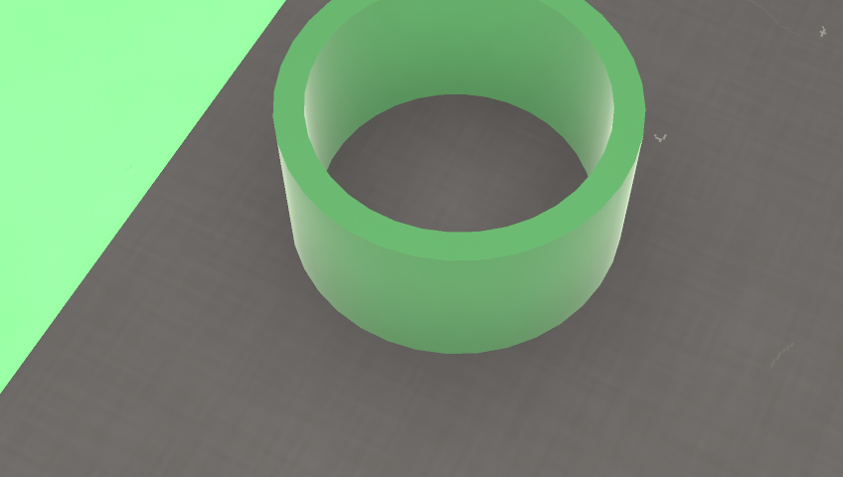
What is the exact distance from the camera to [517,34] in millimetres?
369

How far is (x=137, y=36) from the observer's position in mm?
412

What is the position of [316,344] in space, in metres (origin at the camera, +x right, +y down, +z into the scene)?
(-0.027, 0.027, 0.357)

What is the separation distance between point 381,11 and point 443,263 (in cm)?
7.9

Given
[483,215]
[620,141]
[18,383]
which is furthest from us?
[483,215]

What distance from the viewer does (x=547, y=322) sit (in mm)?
354

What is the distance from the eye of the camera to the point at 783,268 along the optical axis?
1.206 ft

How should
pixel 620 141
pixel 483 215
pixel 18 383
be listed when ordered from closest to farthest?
1. pixel 620 141
2. pixel 18 383
3. pixel 483 215

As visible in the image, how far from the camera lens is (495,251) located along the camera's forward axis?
31.5 cm

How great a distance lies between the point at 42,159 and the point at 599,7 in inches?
6.68

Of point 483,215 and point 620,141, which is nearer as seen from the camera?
point 620,141

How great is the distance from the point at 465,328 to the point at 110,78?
5.43 inches

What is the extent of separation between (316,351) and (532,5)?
106 mm

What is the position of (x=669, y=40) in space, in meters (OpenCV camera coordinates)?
(0.074, -0.059, 0.408)

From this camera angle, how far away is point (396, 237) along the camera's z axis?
0.318 m

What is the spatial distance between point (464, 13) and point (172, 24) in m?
0.098

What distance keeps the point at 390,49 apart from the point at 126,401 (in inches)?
4.59

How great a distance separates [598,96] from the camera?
1.163 feet

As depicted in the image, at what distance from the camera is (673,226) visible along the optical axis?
0.375m

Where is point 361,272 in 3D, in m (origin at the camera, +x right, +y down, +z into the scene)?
(-0.015, 0.008, 0.333)

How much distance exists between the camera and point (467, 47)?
1.246ft

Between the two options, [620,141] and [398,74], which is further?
[398,74]
